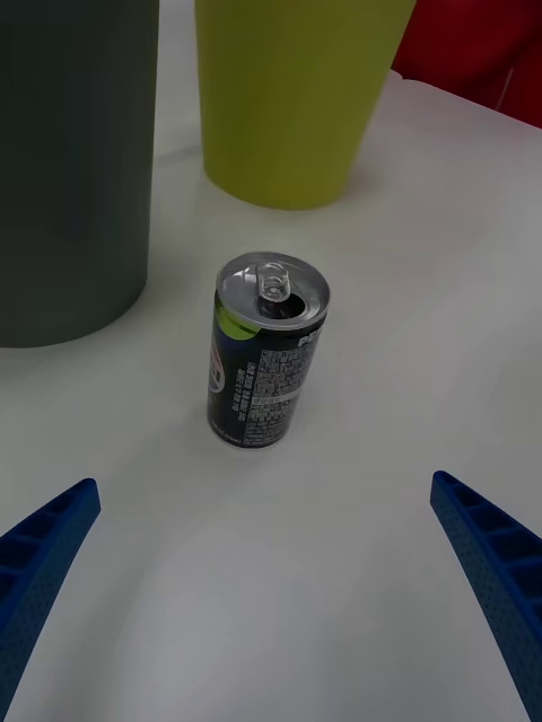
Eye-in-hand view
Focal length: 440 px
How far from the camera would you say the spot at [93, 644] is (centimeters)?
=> Around 19.0 centimeters.
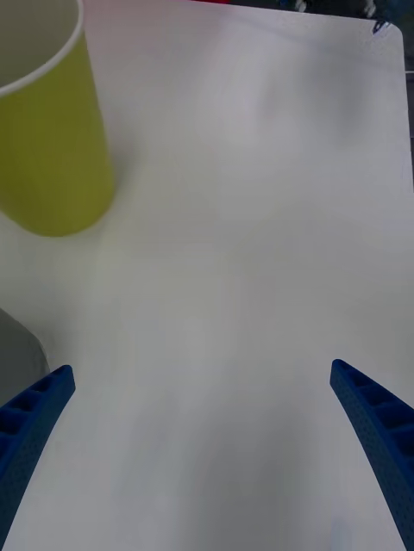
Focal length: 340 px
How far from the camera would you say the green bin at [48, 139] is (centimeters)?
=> Around 31.6 centimeters.
